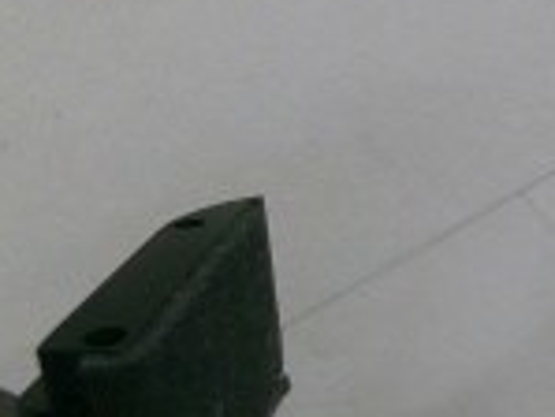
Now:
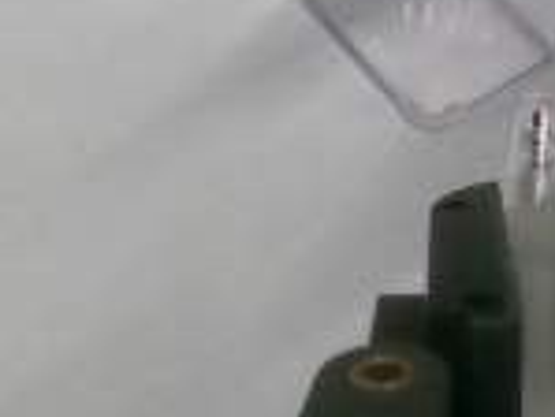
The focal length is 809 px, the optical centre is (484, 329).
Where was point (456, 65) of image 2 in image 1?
out of view
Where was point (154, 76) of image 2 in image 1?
out of view
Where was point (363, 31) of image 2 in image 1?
out of view
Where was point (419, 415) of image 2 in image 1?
on the gripper
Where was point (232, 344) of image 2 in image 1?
out of view
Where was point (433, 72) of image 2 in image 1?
out of view
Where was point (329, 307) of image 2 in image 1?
out of view
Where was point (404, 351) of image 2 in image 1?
on the gripper
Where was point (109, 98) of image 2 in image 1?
out of view
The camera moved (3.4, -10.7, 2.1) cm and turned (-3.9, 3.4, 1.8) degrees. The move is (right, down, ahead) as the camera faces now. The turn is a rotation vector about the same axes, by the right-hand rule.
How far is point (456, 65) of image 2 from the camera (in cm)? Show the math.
In image 1: out of view, so can't triangulate
Depth ≈ 18.5 cm
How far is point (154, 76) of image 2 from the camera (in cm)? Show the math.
In image 1: out of view, so can't triangulate
Depth ≈ 19.4 cm
